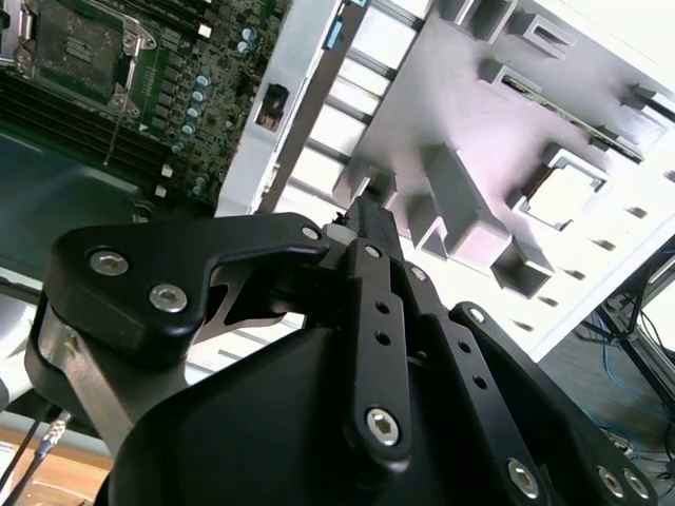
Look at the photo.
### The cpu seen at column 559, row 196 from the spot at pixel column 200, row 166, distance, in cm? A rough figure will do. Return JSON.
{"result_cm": 31}

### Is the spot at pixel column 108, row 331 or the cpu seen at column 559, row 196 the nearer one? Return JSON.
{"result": "spot at pixel column 108, row 331"}

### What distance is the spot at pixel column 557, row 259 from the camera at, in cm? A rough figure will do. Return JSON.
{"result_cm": 42}

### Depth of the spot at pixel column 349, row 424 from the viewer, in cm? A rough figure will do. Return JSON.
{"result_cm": 6}

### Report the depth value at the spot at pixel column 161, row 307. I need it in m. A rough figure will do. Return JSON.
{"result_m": 0.07}

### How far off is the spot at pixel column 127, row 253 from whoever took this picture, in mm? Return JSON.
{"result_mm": 78}

